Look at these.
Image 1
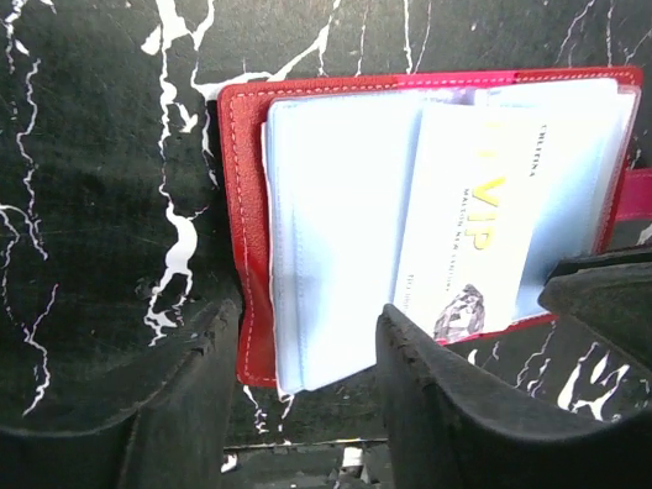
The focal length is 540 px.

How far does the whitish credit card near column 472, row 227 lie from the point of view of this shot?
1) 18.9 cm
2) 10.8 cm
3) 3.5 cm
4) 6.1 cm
1)

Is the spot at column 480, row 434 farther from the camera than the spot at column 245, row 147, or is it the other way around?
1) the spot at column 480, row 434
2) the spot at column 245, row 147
2)

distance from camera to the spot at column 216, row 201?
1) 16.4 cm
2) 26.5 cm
1)

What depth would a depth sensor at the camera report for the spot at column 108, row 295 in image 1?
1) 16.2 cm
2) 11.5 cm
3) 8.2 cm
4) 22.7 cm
1)

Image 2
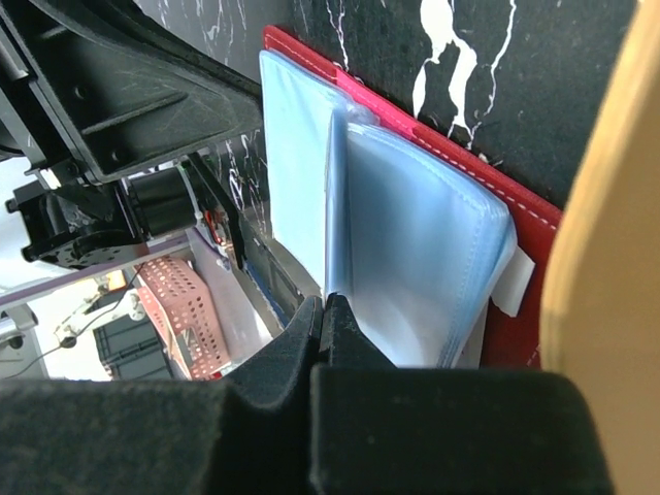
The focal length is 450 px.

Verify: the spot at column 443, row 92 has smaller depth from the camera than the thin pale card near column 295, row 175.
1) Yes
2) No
1)

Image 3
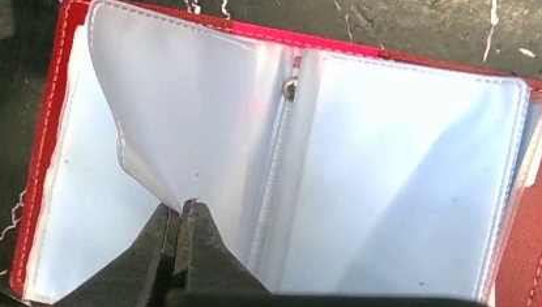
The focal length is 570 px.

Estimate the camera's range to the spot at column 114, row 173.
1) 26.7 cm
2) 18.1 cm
2)

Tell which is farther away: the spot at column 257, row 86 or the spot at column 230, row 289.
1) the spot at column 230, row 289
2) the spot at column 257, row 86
2)

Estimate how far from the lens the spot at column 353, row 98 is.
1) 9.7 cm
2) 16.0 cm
2)

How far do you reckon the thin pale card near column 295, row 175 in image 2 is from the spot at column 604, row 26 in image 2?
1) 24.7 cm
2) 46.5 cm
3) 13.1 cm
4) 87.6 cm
3)

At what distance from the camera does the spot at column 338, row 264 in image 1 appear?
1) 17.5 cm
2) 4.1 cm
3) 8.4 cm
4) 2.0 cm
1)

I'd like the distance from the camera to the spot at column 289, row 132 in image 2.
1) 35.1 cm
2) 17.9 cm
2)

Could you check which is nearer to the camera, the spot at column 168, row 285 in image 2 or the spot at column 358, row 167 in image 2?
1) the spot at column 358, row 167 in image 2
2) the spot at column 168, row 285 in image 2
1)

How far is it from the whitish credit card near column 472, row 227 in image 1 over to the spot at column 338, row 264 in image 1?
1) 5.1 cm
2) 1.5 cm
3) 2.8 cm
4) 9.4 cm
1)

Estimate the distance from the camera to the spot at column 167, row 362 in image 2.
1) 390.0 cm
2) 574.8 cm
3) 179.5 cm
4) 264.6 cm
4)

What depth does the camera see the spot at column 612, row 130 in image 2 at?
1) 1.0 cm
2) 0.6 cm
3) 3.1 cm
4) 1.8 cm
3)

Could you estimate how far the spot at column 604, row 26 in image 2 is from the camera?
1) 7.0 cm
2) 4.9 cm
1)

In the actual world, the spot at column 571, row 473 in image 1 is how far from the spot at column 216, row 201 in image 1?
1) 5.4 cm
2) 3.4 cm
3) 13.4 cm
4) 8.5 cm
3)

